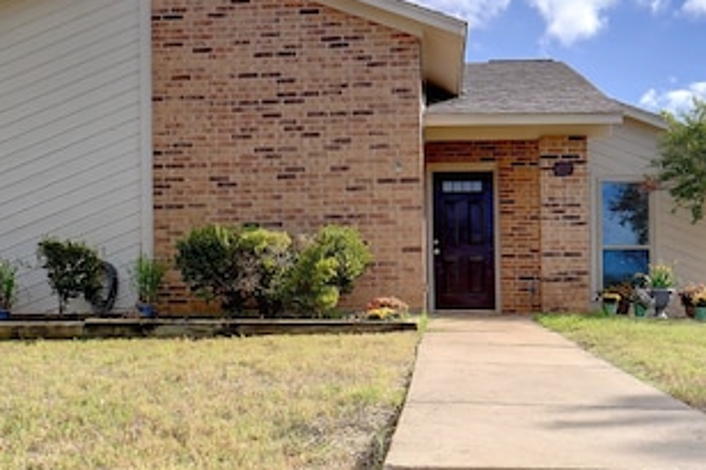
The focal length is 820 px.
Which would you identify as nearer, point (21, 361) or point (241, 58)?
point (21, 361)

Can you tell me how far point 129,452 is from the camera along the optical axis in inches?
166

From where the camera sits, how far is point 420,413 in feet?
13.8

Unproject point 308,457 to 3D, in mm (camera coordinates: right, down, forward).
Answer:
(-233, 1108, 4090)

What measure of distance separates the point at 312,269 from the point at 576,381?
402cm

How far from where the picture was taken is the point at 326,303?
898cm

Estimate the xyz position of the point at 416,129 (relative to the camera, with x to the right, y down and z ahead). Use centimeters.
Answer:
(73, -127, 988)

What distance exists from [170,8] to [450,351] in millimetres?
5610

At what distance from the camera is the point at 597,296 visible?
506 inches

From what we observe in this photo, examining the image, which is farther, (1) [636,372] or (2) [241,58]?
(2) [241,58]

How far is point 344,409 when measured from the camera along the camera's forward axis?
492 centimetres

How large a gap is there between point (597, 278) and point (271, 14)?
6.62 meters

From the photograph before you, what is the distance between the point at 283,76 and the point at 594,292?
6.13 metres

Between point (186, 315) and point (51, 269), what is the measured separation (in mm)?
1692

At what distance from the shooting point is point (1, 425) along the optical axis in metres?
4.80

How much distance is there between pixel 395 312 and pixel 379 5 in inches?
140

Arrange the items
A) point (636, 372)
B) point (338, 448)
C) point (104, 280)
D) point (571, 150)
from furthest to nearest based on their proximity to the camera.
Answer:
point (571, 150), point (104, 280), point (636, 372), point (338, 448)

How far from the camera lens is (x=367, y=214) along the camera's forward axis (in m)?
9.91

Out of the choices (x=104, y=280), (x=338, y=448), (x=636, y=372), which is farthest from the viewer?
(x=104, y=280)

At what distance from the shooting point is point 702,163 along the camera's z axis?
12099 millimetres

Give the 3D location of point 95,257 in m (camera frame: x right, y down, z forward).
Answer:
(-3.08, 0.27, 9.45)

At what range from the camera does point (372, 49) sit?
32.4 ft

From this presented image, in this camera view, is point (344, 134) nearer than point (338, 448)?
No
